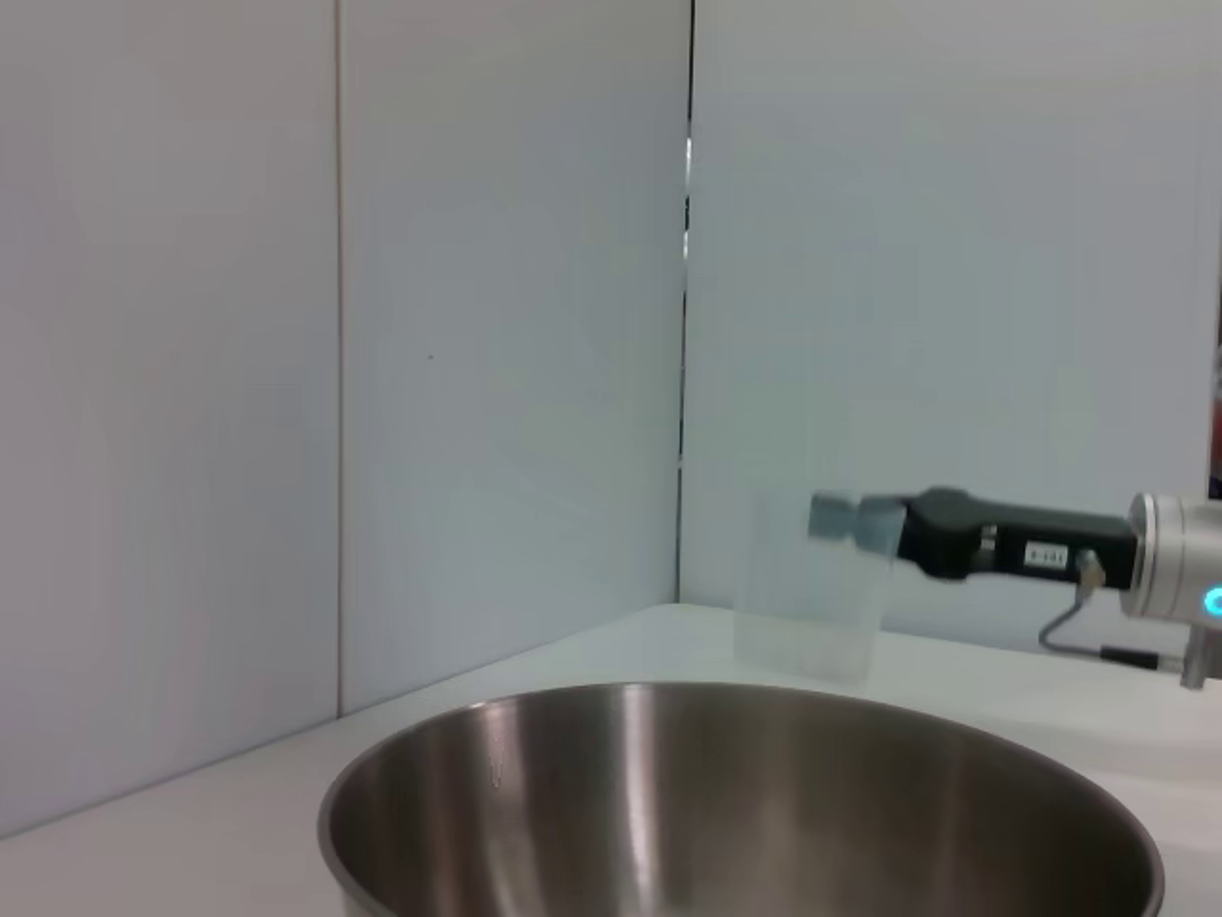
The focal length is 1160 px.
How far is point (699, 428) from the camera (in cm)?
97.7
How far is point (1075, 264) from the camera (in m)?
0.817
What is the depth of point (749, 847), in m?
0.402
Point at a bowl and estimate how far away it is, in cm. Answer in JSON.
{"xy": [737, 791], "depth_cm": 40.9}
